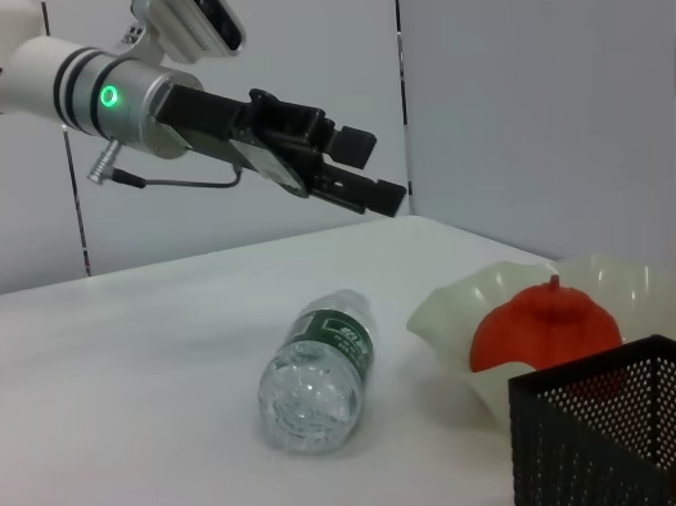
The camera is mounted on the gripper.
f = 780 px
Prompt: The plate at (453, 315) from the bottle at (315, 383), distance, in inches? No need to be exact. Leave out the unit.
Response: 5

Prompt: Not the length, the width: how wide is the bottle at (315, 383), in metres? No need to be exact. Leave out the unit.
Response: 0.06

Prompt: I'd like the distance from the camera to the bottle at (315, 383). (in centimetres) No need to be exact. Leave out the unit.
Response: 44

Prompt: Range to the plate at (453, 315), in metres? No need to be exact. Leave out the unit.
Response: 0.52

